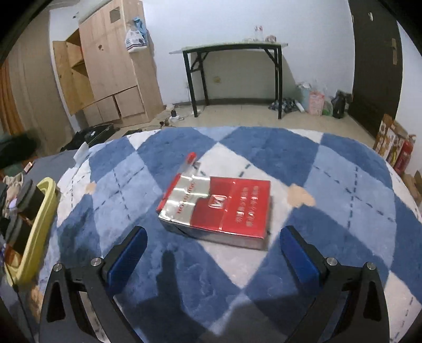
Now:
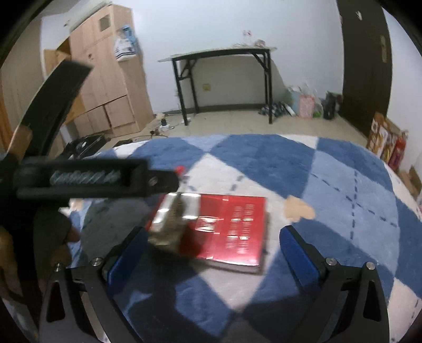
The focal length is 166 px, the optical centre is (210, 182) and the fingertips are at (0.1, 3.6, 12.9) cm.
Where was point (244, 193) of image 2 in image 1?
[251, 177]
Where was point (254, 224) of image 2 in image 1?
[260, 203]
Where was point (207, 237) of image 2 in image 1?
[216, 214]
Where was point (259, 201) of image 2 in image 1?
[265, 184]
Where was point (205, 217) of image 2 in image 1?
[215, 195]
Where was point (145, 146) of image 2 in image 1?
[159, 134]
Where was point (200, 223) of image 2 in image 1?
[210, 200]
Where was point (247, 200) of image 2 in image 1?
[254, 183]
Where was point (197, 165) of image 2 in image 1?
[208, 153]
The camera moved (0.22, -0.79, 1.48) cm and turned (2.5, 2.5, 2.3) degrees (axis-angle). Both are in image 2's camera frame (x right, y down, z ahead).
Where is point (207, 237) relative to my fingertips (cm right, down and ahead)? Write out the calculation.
In image 1: (216, 214)
Lens distortion: too large to triangulate
Depth by eye ≈ 12.2 cm
Right of the camera ≈ -0.2 cm
Down from the camera ≈ 4.2 cm
Offset = (right, down, depth) - fingertips = (-0.2, 4.2, 12.2) - (0.1, 3.6, 12.9) = (-0.3, 0.6, -0.7) cm
Would the fingertips close on that exact spot? yes
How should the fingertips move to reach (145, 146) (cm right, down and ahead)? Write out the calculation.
In image 1: (159, 134)
Lens distortion: small
Without the rotation = (159, 134) rotated by (-2.5, -2.5, -2.3) degrees = (150, 143)
Shift in x = 150 - 145 = 5 px, too small to triangulate
Depth by eye ≈ 27.3 cm
Right of the camera ≈ -11.4 cm
Down from the camera ≈ -6.4 cm
Offset = (right, down, depth) - fingertips = (-11.4, -6.4, 27.3) - (0.1, 3.6, 12.9) = (-11.5, -10.0, 14.4) cm
Would the fingertips close on that exact spot? no
